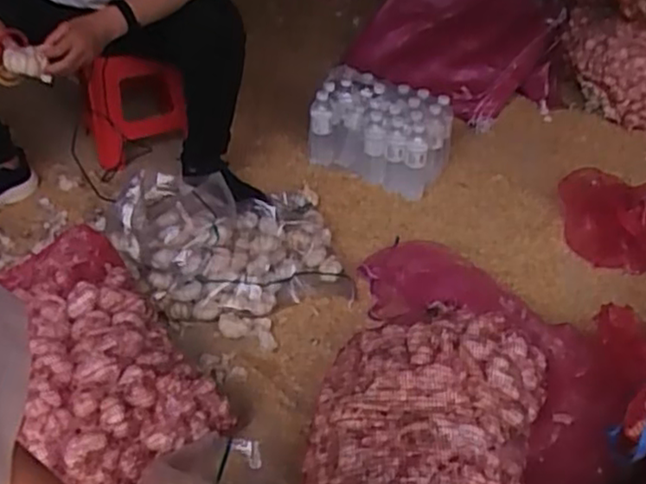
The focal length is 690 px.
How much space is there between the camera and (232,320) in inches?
57.55

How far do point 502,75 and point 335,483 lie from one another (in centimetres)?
154.1

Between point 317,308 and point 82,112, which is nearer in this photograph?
point 317,308

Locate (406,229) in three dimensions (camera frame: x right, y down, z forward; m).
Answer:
(0.209, -0.031, 1.710)

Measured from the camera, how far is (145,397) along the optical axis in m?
1.15

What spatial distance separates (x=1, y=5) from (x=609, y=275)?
166.9cm

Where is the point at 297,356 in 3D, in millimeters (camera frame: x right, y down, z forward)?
(-52, 233, 1411)

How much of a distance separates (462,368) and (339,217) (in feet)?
2.88

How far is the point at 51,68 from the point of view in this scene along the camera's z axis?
140.7 centimetres

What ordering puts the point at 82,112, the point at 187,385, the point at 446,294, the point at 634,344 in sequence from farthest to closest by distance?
1. the point at 82,112
2. the point at 446,294
3. the point at 187,385
4. the point at 634,344

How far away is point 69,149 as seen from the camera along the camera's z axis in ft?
7.08

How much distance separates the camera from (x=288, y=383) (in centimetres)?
135.6

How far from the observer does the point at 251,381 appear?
1.38 metres

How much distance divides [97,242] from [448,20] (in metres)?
1.34

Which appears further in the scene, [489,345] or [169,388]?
[169,388]

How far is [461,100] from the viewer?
80.76 inches

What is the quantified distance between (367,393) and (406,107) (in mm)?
973

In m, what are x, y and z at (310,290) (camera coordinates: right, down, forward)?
(-0.028, 0.109, 1.545)

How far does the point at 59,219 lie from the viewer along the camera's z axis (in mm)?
1817

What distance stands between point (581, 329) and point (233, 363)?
2.252ft

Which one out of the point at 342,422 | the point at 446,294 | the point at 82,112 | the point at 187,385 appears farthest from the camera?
the point at 82,112

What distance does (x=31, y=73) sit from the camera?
56.09 inches

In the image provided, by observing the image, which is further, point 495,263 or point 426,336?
point 495,263
